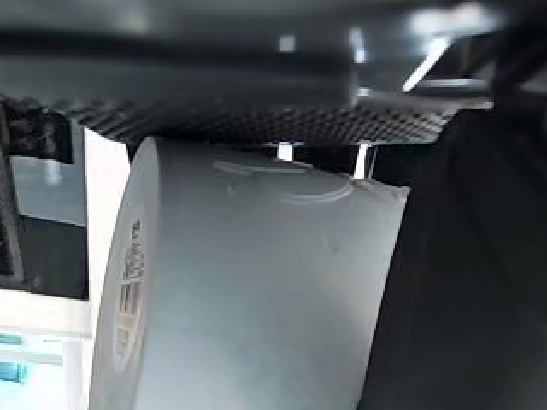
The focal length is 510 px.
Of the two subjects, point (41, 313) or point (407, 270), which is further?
point (41, 313)

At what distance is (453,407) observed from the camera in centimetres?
5.0

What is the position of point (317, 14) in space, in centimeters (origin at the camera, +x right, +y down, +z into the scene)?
(0.4, -1.7, 5.0)

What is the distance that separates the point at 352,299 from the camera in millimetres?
73

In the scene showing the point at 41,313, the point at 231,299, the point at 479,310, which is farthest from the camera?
the point at 41,313

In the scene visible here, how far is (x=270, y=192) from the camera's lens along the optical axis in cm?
8.1

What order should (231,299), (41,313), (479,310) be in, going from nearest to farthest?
(479,310), (231,299), (41,313)

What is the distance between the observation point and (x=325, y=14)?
0.050 metres

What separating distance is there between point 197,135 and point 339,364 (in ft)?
0.141

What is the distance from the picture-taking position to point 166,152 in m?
0.082

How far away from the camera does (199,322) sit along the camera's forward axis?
6.8 cm

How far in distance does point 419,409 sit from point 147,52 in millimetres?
47

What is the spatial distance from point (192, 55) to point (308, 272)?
0.111ft

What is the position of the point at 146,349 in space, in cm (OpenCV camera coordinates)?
(-1.7, 2.0, 6.7)

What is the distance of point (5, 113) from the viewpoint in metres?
0.621

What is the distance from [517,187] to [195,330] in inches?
1.70

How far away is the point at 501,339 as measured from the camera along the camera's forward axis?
4.6 centimetres

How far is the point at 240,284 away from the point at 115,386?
30mm

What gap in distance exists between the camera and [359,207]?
8.2 centimetres

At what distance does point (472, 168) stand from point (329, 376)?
3.4 centimetres

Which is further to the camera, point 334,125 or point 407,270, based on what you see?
point 334,125

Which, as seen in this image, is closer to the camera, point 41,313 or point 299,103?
point 299,103

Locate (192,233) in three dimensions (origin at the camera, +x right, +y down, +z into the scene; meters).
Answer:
(-0.012, 0.004, 0.072)
